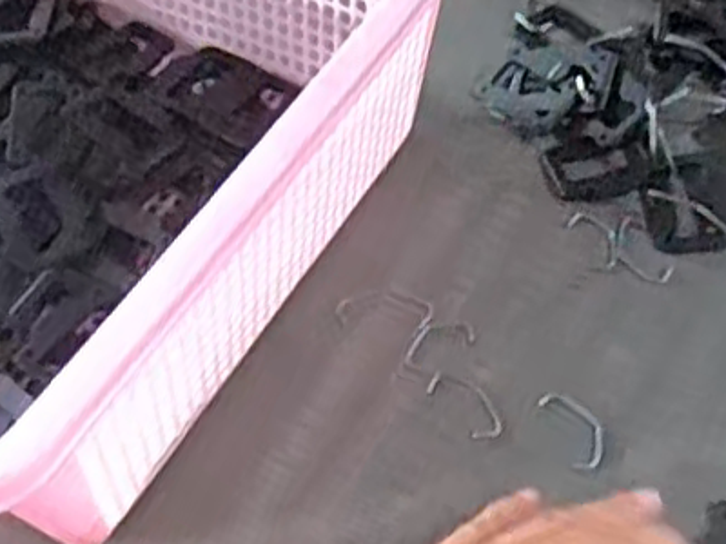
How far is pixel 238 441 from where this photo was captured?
1.328ft

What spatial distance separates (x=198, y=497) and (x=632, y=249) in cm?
21.4

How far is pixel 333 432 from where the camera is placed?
0.404 m

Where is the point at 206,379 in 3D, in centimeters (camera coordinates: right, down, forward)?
(-6.0, 4.2, 39.4)

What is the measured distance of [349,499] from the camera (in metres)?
0.387

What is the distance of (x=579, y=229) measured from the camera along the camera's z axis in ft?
1.502

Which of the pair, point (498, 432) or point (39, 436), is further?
point (498, 432)

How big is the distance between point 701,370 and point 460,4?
25.2cm

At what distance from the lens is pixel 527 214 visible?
465 millimetres

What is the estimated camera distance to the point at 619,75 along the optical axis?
48.5 centimetres

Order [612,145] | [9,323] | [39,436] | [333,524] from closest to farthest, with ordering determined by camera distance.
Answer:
[39,436] < [333,524] < [9,323] < [612,145]

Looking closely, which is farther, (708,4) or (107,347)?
(708,4)

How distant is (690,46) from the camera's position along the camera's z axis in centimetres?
50.9

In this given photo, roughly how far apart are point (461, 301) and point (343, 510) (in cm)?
10.7

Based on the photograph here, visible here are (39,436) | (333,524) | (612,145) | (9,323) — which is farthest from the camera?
(612,145)

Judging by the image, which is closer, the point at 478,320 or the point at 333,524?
the point at 333,524

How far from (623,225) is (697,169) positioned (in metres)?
0.046

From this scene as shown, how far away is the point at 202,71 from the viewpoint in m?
0.530

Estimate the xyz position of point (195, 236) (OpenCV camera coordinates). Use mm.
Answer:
(-49, -10, 300)

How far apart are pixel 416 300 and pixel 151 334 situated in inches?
6.81

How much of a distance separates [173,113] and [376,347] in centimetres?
16.8

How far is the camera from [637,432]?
15.63 inches

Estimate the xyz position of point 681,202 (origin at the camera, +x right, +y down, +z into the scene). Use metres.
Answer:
(0.144, -0.032, 0.457)
